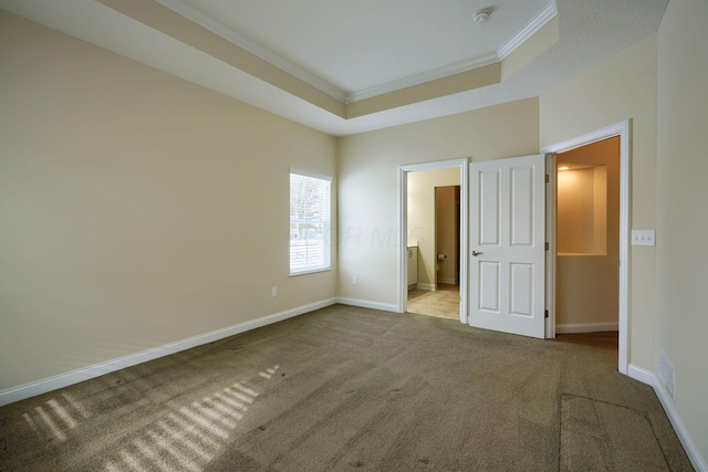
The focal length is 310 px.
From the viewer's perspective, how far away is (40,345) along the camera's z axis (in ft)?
7.62

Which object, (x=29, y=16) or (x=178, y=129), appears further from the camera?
(x=178, y=129)

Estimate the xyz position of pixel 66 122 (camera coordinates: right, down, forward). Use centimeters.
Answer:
(-228, -90, 242)

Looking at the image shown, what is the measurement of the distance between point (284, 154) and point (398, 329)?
2828mm

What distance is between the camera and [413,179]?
6531 millimetres

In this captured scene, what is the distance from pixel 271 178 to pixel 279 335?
2027mm

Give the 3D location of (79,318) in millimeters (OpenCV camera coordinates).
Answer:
(-2251, 679, 2500)

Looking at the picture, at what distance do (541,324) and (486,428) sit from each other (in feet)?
6.76

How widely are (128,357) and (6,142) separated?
192cm

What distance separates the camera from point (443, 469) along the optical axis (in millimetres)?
1585

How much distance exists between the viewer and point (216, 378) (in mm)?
2574

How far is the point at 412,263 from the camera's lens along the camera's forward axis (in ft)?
21.0

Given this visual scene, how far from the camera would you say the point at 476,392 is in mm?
2344

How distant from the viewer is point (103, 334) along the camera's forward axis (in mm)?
2627

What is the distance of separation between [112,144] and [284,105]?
6.21 feet

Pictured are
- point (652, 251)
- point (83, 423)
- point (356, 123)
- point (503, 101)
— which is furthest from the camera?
point (356, 123)

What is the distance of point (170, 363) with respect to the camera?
2865 millimetres

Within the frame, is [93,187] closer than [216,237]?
Yes

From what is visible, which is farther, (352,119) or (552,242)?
(352,119)

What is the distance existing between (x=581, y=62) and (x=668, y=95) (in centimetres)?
96

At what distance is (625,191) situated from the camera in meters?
2.59

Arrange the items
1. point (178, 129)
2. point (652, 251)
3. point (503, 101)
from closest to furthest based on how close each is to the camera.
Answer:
point (652, 251), point (178, 129), point (503, 101)

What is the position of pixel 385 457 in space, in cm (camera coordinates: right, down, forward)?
(17, 121, 167)
